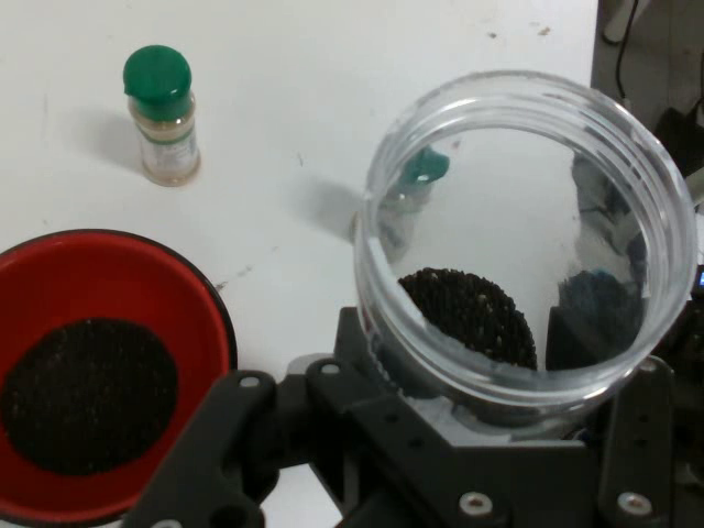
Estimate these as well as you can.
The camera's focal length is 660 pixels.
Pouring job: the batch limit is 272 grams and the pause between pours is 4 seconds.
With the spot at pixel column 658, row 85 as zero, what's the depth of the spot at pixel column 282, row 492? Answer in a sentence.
My estimate is -90.4 cm.
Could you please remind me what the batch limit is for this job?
272 grams
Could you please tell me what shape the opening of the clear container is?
Round, like a circle
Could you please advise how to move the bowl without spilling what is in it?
Keep it level and move slowly
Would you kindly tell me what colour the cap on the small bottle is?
The cap on the small bottle is green.
